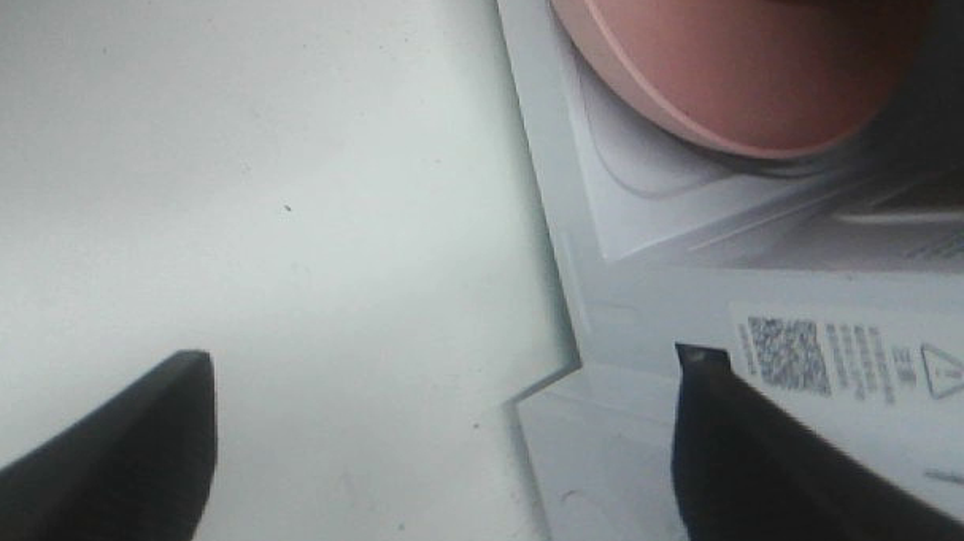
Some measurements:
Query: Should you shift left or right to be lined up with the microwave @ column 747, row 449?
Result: From what I can see, right.
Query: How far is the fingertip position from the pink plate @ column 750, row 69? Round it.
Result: 21 centimetres from the fingertips.
